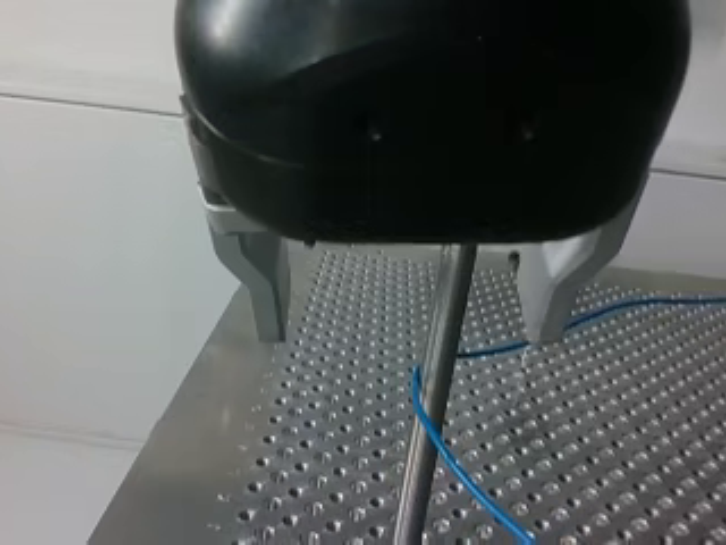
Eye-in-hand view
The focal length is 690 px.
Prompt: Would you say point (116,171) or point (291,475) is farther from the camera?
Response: point (116,171)

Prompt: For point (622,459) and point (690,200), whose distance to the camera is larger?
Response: point (690,200)

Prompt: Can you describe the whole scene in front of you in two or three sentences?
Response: The top of the view is filled by a glossy black gripper housing with a grey finger on each side. Below it is a grey metal surface with a grid of holes, crossed by a metal rod and a thin blue line that looks like a cable or tube. Plain whitish panels with thin seams form the background.

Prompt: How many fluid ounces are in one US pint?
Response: 16 fluid ounces

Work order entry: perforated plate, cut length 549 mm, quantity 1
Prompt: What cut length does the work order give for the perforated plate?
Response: The work order gives a cut length of 549 mm.

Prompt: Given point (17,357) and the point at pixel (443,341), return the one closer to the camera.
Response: the point at pixel (443,341)

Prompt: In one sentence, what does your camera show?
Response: A black rounded gripper body with two grey fingers is seen above a metal surface covered in small holes, with a metal rod and a thin blue cable in view.

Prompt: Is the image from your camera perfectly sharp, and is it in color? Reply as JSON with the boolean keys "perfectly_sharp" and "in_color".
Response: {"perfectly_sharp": false, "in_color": true}

